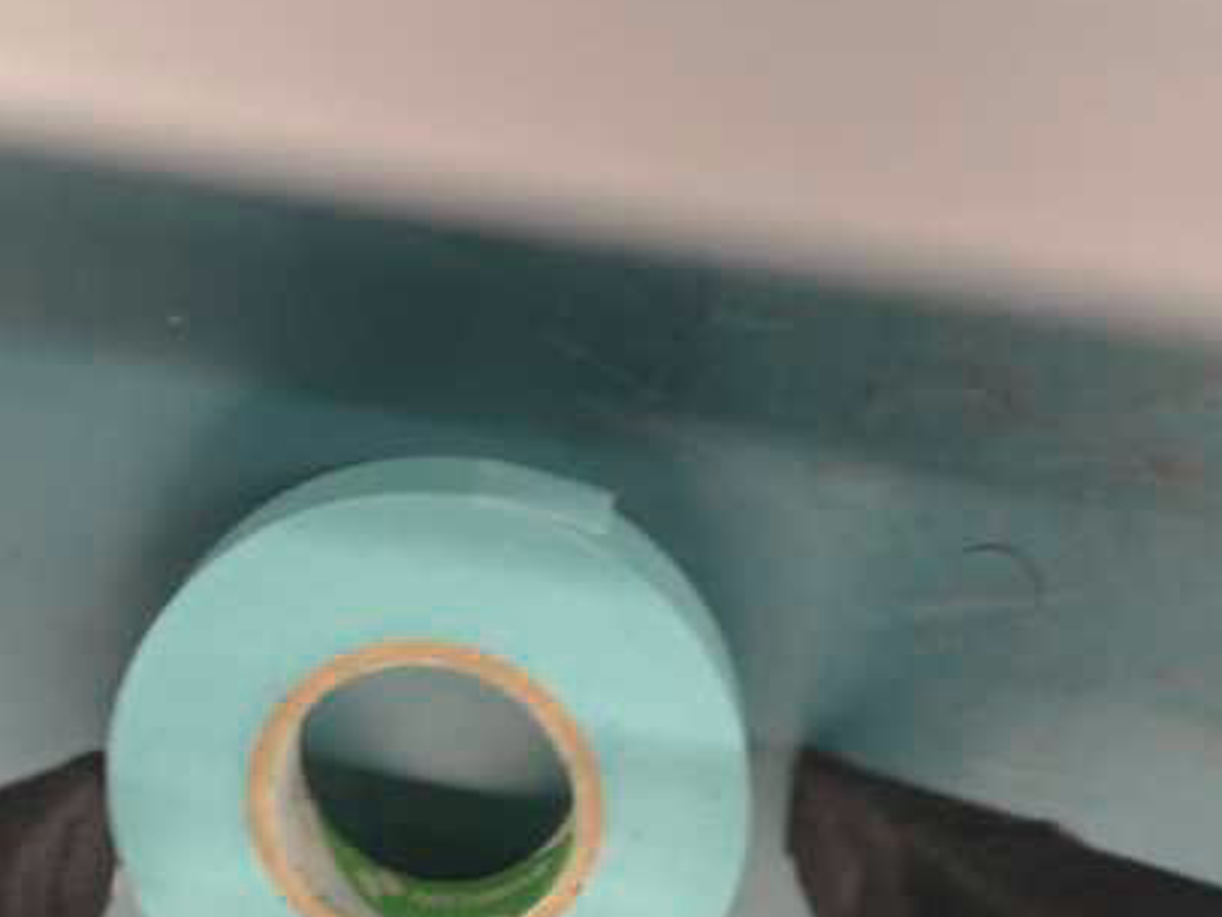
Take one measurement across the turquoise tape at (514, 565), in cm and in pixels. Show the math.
Physical span: about 5.2 cm
Edges: (113, 770), (746, 770)
Span in the image = 746 - 113 = 633 px
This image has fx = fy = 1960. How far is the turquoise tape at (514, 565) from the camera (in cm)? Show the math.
Distance from the camera = focal length * physical span / span in the image = 1960 * 5.2 / 633 = 16.1 cm
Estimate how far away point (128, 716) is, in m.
0.160
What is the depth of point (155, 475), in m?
0.164
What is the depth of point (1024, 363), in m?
0.151
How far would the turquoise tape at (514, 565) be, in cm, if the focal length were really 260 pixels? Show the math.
Distance from the camera = focal length * physical span / span in the image = 260 * 5.2 / 633 = 2.1 cm
